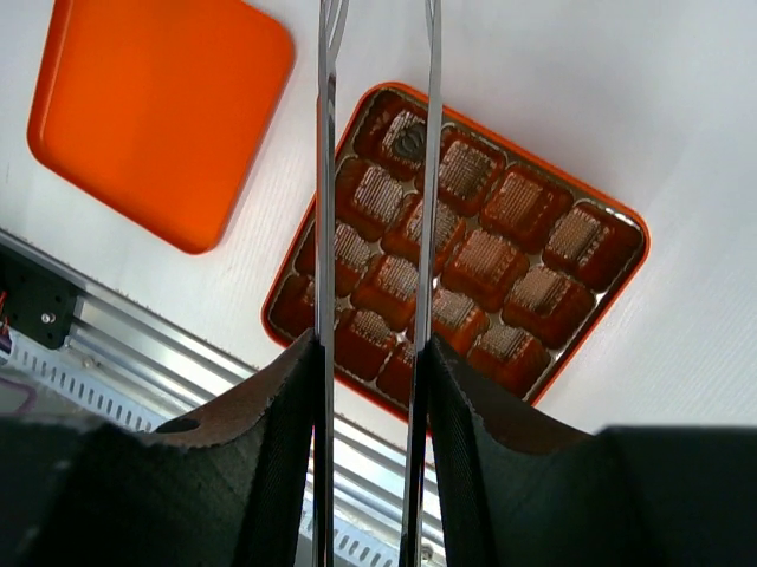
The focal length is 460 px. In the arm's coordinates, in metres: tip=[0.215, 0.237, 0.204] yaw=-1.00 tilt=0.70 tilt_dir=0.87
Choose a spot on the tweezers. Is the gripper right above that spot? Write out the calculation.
Tweezers: at (324, 442)
Spot straight below the gripper: (440, 254)
Gap right in the picture ≈ -0.005 m
Gap up in the picture ≈ -0.021 m
Picture right, in the arm's axes = (cos(yaw), sin(yaw)) = (cos(-1.00), sin(-1.00)) = (0.540, -0.841)
Picture up, in the arm's axes = (-sin(yaw), cos(yaw)) = (0.841, 0.540)
Move = gap right × picture right + gap up × picture up = -0.005 × (0.540, -0.841) + (-0.021) × (0.841, 0.540) = (-0.020, -0.007) m
New position = tip + move = (0.215, 0.237) + (-0.020, -0.007) = (0.195, 0.230) m
Distance to move = √((-0.020)² + (-0.007)²) = 0.021 m
Lined up (within 0.02 m)? 0.021 ≥ 0.02, so no
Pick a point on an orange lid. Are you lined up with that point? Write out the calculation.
Orange lid: at (156, 99)
Spot straight below the gripper: (440, 254)
Gap right in the picture ≈ -0.220 m
Gap up in the picture ≈ 0.110 m
Picture right, in the arm's axes = (cos(yaw), sin(yaw)) = (cos(-1.00), sin(-1.00)) = (0.540, -0.841)
Picture up, in the arm's axes = (-sin(yaw), cos(yaw)) = (0.841, 0.540)
Move = gap right × picture right + gap up × picture up = -0.220 × (0.540, -0.841) + 0.110 × (0.841, 0.540) = (-0.026, 0.244) m
New position = tip + move = (0.215, 0.237) + (-0.026, 0.244) = (0.189, 0.481) m
Distance to move = √((-0.026)² + 0.244²) = 0.245 m
Lined up (within 0.02 m)? 0.245 ≥ 0.02, so no
